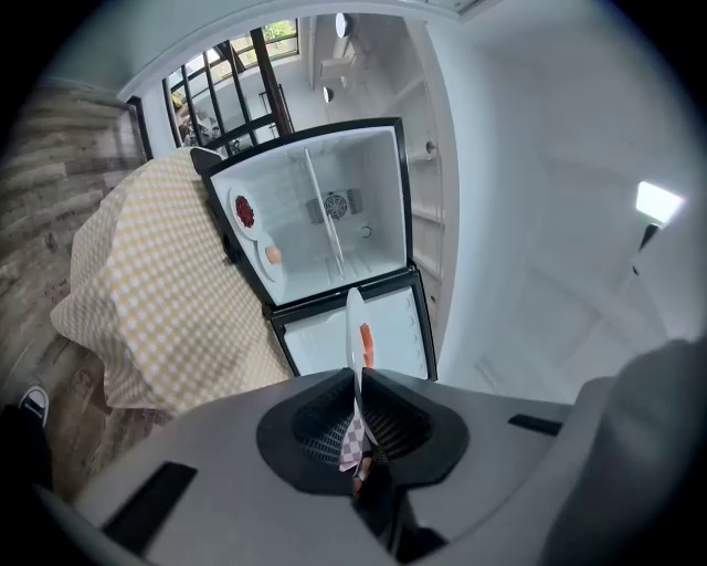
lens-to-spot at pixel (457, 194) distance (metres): 1.21
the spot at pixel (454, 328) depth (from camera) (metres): 2.25
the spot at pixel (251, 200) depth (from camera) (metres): 0.41
